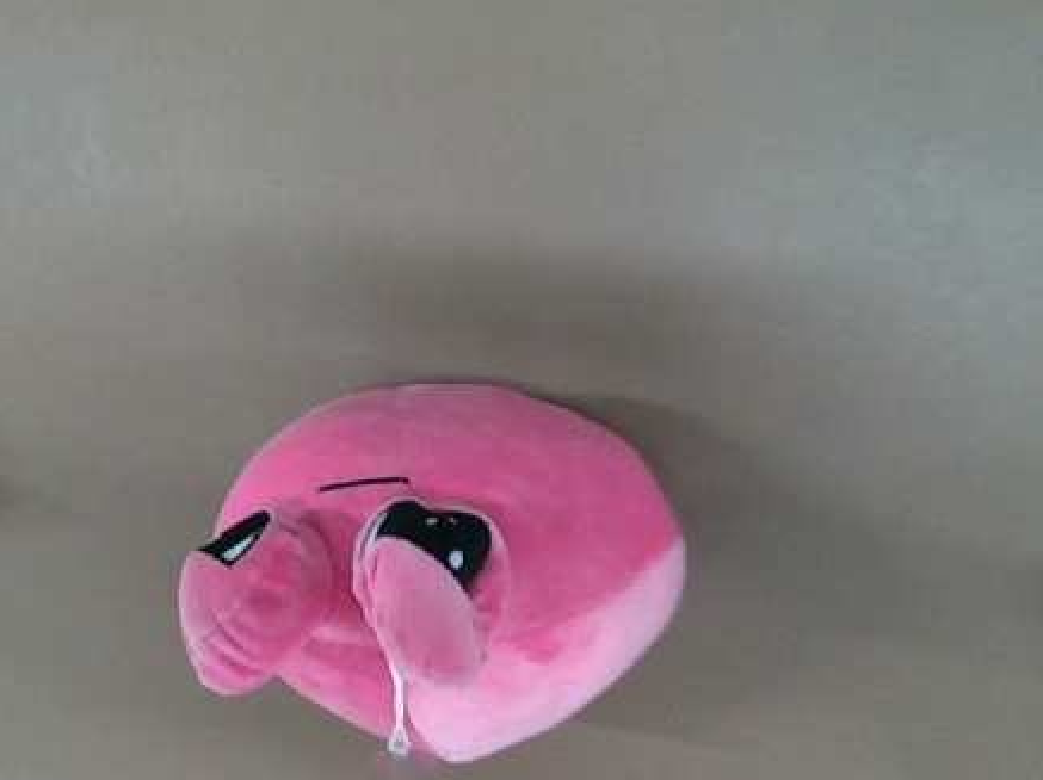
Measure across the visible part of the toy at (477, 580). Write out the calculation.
Physical size ≈ 16.3 cm
Endpoints: (230, 492), (650, 643)
Size in the image = √((650 - 230)² + (643 - 492)²) = 446 px
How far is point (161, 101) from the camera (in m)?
0.440
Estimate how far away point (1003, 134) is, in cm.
33.3
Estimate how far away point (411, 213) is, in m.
0.413
